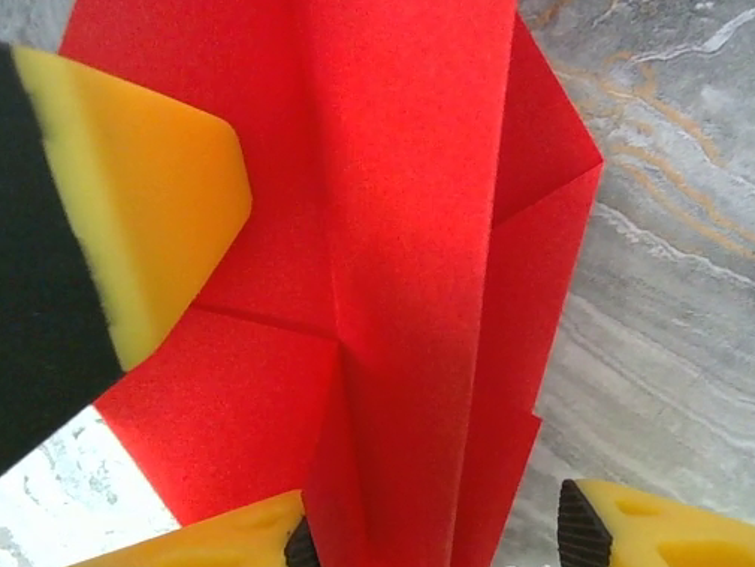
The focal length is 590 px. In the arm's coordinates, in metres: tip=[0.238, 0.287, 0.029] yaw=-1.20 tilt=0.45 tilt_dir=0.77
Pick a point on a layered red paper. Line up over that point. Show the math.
Layered red paper: at (355, 361)
Where the gripper would land: (448, 512)
Offset right in the picture ≈ -0.016 m
Offset up in the picture ≈ 0.023 m
Picture right, in the arm's axes = (cos(yaw), sin(yaw)) = (cos(-1.20), sin(-1.20)) = (0.362, -0.932)
Picture up, in the arm's axes = (-sin(yaw), cos(yaw)) = (0.932, 0.362)
Move = offset right * picture right + offset up * picture up = -0.016 * (0.362, -0.932) + 0.023 * (0.932, 0.362) = (0.016, 0.023) m
Target = tip + move = (0.238, 0.287) + (0.016, 0.023) = (0.254, 0.310) m
Distance to move = sqrt(0.016^2 + 0.023^2) = 0.028 m
Lined up to begin with (within 0.02 m)? 0.028 >= 0.02, so no
